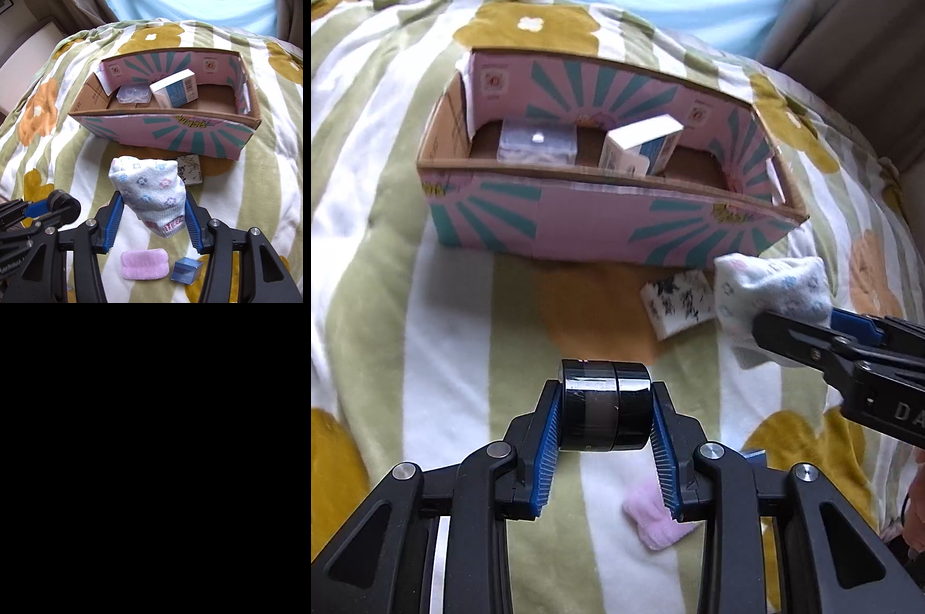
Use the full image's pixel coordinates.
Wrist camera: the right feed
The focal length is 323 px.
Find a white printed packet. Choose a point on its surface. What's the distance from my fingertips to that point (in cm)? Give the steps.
Where the fingertips would meet: at (604, 395), depth ≈ 13.1 cm
White printed packet: at (676, 301), depth ≈ 27.2 cm
Forward = object depth - fingertip depth = 27.2 - 13.1 = 14.1 cm
Right of the fingertips ≈ 6.1 cm
Down from the fingertips ≈ -4.3 cm
Straight-line distance = sqrt(forward^2 + right^2 + down^2) = sqrt(14.1^2 + 6.1^2 + (-4.3)^2) = 16.0 cm
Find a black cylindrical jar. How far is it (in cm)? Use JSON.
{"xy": [605, 406], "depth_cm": 10.0}
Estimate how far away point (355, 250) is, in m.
0.23
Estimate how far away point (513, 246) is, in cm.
25.8
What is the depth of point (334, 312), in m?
0.18
